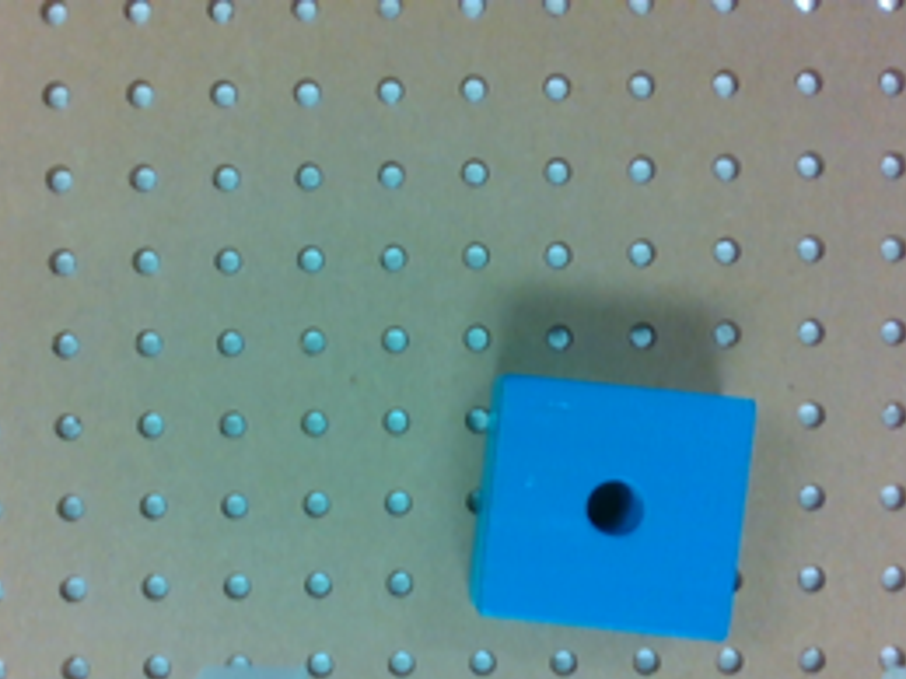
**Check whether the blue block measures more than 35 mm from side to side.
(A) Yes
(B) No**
A

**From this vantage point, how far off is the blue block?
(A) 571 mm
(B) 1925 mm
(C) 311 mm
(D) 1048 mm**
C

